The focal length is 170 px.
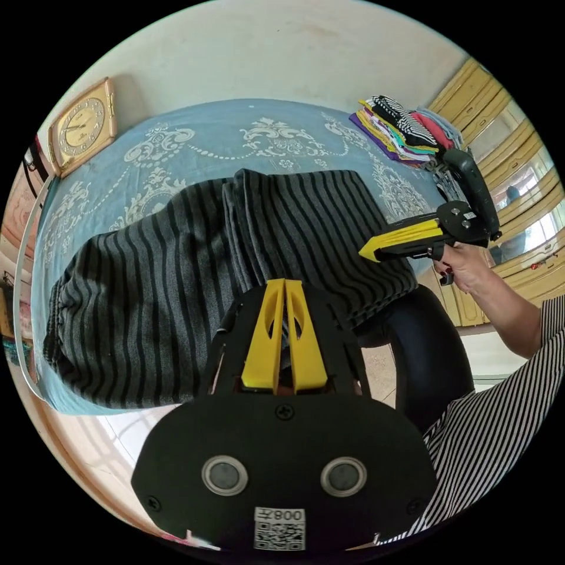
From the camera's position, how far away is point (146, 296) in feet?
0.792

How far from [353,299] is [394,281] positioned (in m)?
0.114

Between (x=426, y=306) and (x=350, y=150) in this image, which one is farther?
(x=350, y=150)

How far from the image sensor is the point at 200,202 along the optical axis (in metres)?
0.273

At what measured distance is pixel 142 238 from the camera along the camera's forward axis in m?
0.226

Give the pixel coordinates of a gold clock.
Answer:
[82,126]

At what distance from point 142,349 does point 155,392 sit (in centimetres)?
7.5

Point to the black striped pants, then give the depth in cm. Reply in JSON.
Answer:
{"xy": [176, 276], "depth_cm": 24.7}

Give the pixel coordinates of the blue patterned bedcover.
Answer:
(200,132)

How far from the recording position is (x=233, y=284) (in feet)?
0.900

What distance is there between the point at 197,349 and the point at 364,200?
0.486 m

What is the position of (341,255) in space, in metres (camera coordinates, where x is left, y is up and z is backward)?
(-0.112, 0.066, -0.316)

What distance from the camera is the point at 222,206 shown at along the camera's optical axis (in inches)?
11.56

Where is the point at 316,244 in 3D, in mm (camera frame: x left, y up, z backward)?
(-60, 83, -306)

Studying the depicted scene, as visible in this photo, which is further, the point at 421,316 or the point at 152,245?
the point at 421,316

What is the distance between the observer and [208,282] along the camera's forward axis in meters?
0.272

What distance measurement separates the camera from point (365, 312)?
0.294 m

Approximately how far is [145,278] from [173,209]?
0.137m

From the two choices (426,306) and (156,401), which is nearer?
(156,401)

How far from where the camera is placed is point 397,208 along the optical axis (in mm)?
504
